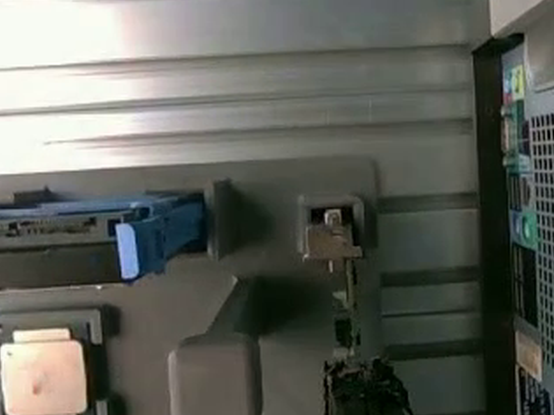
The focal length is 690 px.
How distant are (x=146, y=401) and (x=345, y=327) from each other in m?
0.135

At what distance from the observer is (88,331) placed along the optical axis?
0.362m

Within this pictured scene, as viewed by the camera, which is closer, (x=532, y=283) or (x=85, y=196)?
(x=532, y=283)

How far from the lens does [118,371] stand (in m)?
0.373

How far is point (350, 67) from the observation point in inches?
14.31

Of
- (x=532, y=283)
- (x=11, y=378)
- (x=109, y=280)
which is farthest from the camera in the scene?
(x=11, y=378)

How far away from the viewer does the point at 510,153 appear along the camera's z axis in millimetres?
331

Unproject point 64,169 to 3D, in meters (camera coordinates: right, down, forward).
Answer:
(-0.112, -0.020, 0.376)

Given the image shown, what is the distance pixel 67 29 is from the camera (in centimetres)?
37.1

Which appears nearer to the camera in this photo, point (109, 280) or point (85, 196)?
point (109, 280)

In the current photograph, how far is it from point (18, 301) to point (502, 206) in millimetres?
255

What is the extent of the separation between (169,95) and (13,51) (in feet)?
0.282

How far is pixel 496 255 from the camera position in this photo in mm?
348

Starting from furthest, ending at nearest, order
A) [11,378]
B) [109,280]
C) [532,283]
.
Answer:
[11,378]
[532,283]
[109,280]

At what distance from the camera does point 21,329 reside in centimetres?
36.2

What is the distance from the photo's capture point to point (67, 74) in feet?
1.225

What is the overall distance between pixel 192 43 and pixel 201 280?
0.125 meters

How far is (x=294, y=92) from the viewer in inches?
14.42

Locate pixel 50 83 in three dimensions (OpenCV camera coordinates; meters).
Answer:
(-0.119, -0.066, 0.374)

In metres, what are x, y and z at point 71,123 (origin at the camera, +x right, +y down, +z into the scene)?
(-0.108, -0.045, 0.375)

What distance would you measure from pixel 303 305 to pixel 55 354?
5.01 inches

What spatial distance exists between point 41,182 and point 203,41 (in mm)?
112

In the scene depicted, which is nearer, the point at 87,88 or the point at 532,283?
the point at 532,283
